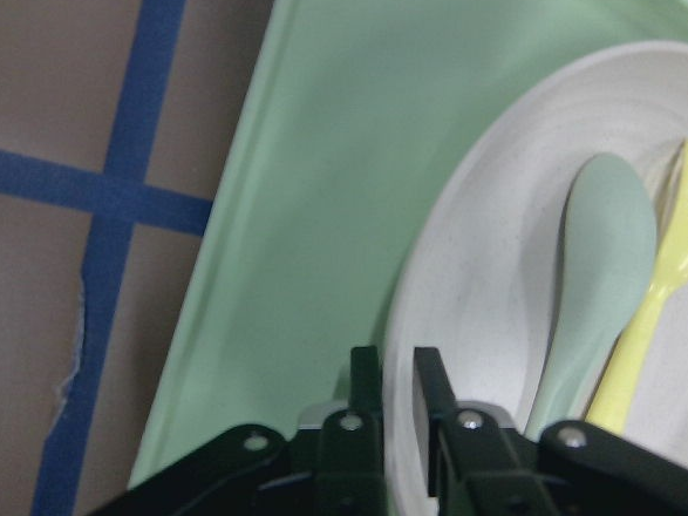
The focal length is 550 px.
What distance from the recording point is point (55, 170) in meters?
0.13

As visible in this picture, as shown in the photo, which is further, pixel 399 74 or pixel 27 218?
pixel 399 74

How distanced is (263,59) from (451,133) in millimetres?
60

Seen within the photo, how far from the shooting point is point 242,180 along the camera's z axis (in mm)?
148

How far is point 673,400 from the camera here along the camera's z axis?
22.1 centimetres

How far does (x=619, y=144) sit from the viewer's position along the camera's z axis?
180 millimetres

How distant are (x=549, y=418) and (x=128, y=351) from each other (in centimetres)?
13.6

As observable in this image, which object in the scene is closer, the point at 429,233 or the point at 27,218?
the point at 27,218

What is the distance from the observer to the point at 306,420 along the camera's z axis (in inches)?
4.63

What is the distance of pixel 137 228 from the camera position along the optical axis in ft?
0.46

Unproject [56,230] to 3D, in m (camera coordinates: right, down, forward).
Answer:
(-0.069, -0.007, 0.134)

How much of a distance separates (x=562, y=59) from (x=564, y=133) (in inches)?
1.23

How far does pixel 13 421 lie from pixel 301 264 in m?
0.08

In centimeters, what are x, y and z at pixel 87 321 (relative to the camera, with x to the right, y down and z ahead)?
(-6.4, 1.6, 13.9)

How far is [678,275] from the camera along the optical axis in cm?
19.0

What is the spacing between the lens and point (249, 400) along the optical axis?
0.16 metres

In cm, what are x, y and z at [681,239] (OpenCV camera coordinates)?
(11.7, -0.6, 18.7)

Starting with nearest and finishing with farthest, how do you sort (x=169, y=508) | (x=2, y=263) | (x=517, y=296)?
(x=169, y=508) → (x=2, y=263) → (x=517, y=296)

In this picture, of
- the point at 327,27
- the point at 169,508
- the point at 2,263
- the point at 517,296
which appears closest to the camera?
the point at 169,508

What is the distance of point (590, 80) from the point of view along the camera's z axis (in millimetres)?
159

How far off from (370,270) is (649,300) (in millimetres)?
104

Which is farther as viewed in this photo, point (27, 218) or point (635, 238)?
point (635, 238)

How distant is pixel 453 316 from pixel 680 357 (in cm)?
11.7
